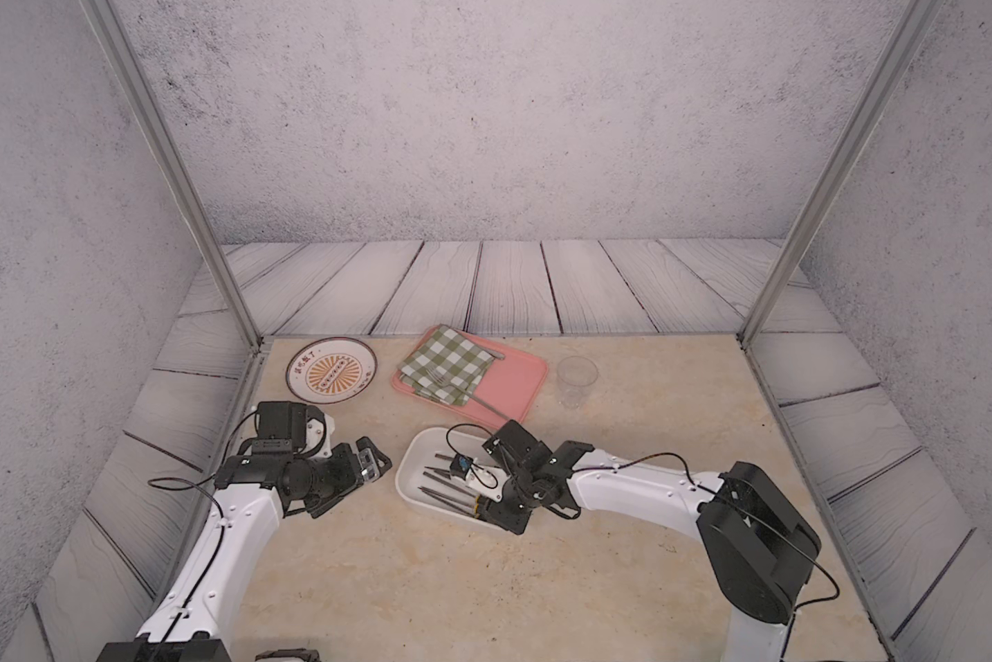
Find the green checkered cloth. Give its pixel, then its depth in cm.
(447, 365), 115.7 cm
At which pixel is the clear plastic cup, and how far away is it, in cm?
(574, 374), 111.8 cm
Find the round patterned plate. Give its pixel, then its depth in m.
(324, 370), 1.174 m
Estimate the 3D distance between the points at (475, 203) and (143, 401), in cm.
68.2
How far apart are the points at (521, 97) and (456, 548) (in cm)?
77.4
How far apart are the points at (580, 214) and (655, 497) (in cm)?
66.2
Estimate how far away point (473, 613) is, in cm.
83.9
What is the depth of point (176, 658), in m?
0.398
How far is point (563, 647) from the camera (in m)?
0.809
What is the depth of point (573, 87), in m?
0.862
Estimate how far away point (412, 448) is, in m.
0.970
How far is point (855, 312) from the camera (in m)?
0.931
